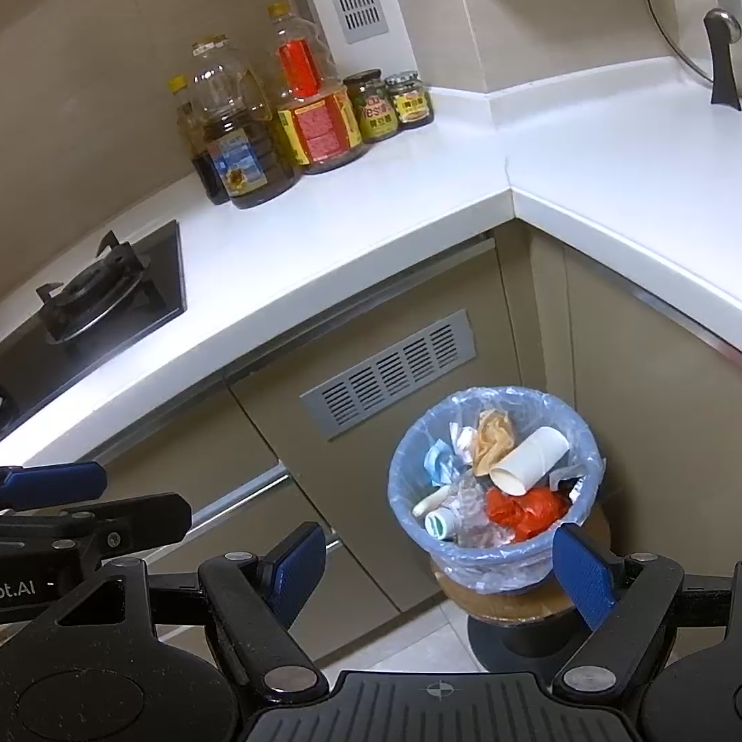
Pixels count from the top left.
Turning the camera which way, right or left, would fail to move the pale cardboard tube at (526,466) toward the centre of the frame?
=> left
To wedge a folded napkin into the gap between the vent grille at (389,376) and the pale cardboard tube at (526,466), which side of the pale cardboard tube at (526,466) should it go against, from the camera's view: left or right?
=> left
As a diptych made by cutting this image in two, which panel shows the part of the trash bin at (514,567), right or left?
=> right
